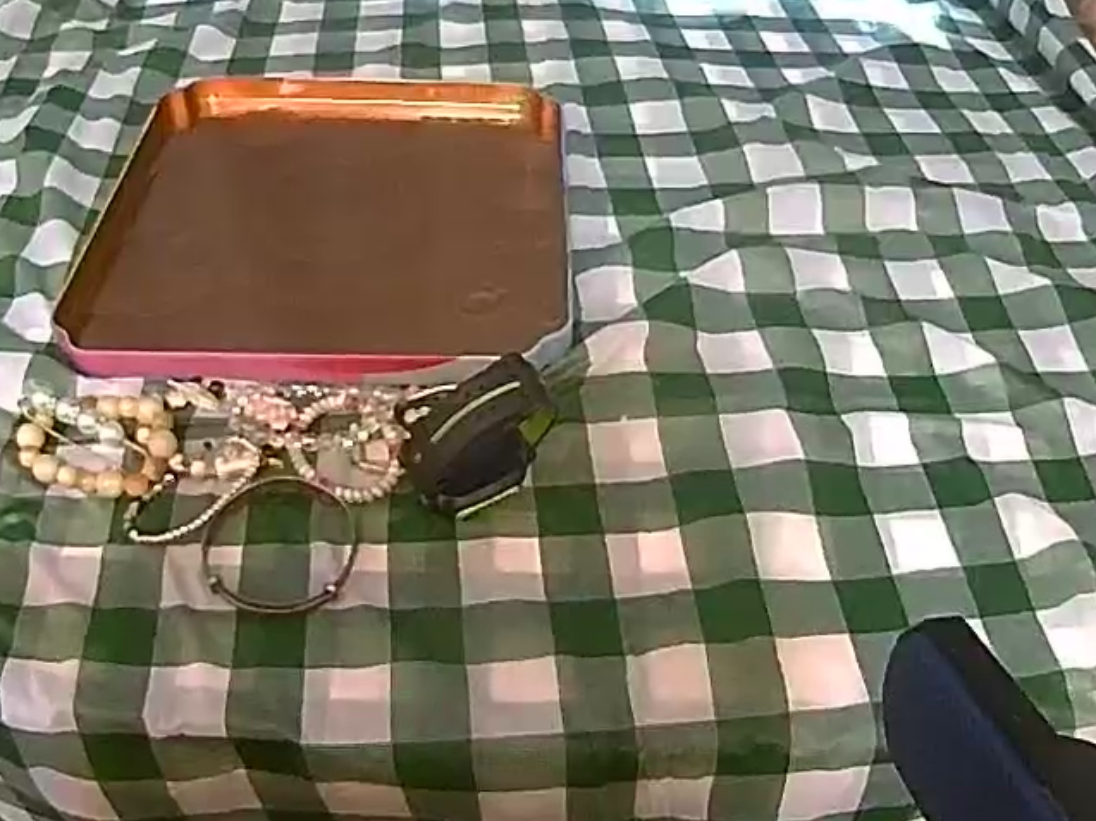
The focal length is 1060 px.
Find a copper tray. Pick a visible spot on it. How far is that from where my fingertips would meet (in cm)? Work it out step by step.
Where the fingertips would meet: at (446, 610), depth ~ 12.9 cm
Copper tray: at (293, 231), depth ~ 57.1 cm
Forward = object depth - fingertip depth = 57.1 - 12.9 = 44.2 cm
Right of the fingertips ~ -7.9 cm
Down from the fingertips ~ -8.4 cm
Distance = sqrt(forward**2 + right**2 + down**2) = sqrt(44.2**2 + (-7.9)**2 + (-8.4)**2) = 45.7 cm
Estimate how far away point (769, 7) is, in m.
0.777
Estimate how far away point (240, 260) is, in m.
0.552
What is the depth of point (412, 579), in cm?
40.3
